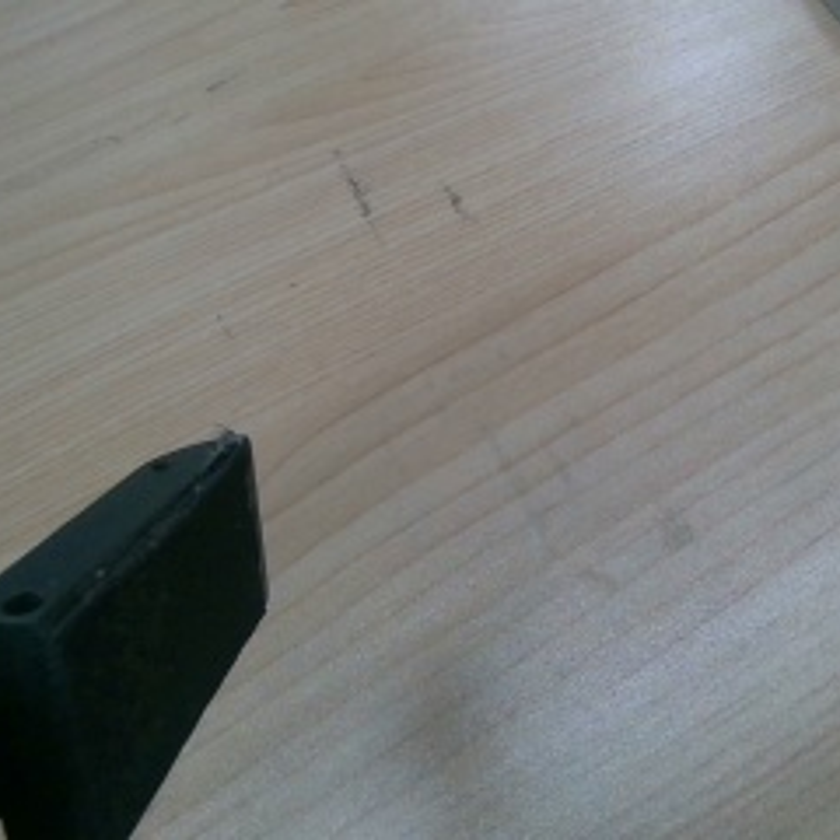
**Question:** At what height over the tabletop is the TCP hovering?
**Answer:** approximately 29 millimetres

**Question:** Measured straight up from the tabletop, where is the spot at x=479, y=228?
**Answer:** approximately 0 millimetres

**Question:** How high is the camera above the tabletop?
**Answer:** approximately 130 millimetres

